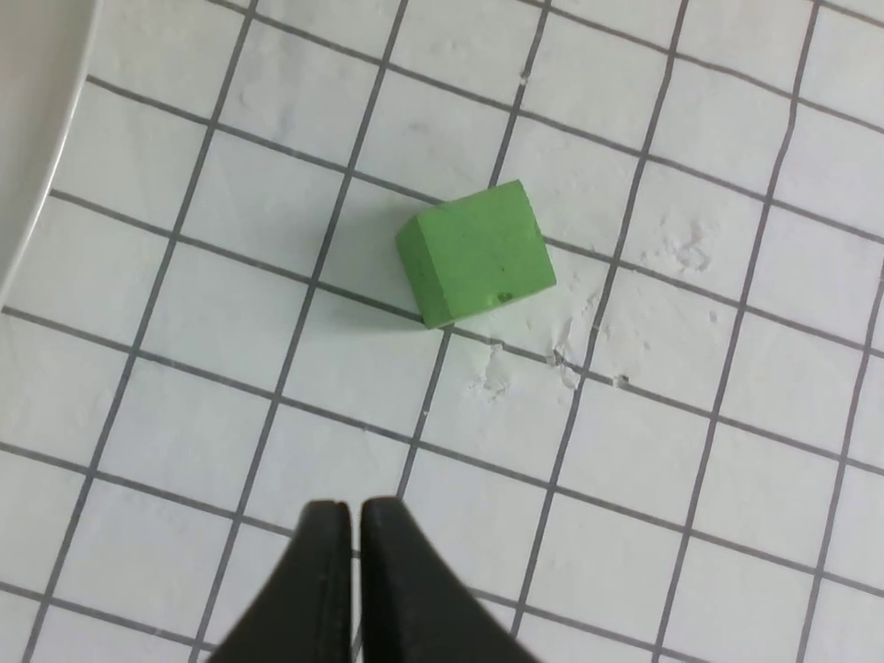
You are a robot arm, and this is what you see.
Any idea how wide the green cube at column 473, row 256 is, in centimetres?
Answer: 4.4 centimetres
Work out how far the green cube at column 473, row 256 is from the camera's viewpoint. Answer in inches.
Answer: 9.9 inches
